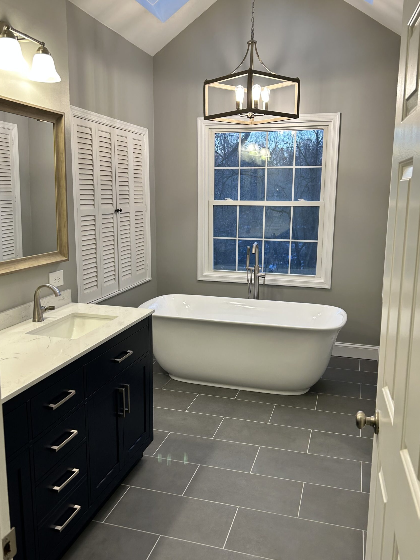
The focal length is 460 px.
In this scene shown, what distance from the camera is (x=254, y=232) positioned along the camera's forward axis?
4801mm

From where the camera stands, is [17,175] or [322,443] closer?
[17,175]

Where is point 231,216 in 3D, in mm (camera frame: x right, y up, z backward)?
(222, 659, -4827)

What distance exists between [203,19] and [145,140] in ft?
4.22

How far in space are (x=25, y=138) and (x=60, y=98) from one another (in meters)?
0.40

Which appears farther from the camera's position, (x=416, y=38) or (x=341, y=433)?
(x=341, y=433)

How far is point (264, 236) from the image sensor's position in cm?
477

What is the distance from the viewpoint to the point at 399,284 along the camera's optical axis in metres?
1.08

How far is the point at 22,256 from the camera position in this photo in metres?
2.62

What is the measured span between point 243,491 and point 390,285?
1.77 metres

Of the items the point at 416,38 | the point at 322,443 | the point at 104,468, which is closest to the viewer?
the point at 416,38

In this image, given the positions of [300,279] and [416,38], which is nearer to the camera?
[416,38]

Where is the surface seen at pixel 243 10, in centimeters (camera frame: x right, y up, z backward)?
(31, 254, -434)

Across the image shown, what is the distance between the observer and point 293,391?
3.78 m

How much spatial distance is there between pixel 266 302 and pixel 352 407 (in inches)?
50.5

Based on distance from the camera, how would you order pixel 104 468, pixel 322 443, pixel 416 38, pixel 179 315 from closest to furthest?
pixel 416 38 → pixel 104 468 → pixel 322 443 → pixel 179 315

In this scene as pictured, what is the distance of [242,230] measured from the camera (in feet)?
15.8

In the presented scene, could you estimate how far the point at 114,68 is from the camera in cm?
393

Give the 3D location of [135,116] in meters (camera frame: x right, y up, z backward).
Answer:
(-0.70, 1.55, -4.37)

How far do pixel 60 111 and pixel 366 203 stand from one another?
284cm

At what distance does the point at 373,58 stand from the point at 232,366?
2.97 metres

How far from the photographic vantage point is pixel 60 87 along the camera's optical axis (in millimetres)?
2809

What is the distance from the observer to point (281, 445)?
3014 mm
